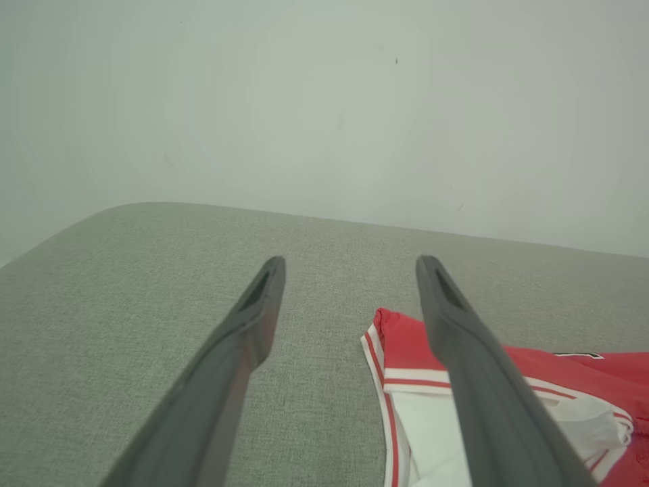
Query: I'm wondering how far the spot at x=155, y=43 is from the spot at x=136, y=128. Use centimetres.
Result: ~15.2cm
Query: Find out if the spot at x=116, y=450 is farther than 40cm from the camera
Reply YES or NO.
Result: NO
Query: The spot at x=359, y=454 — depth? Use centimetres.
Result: ~19.4cm
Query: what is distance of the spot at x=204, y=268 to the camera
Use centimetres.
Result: ~34.4cm
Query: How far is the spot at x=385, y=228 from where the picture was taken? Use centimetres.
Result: ~48.7cm
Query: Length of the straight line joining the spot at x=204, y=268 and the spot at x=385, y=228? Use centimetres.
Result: ~26.4cm
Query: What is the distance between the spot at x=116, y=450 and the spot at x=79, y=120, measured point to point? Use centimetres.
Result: ~65.7cm
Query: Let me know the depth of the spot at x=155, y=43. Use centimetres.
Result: ~57.2cm
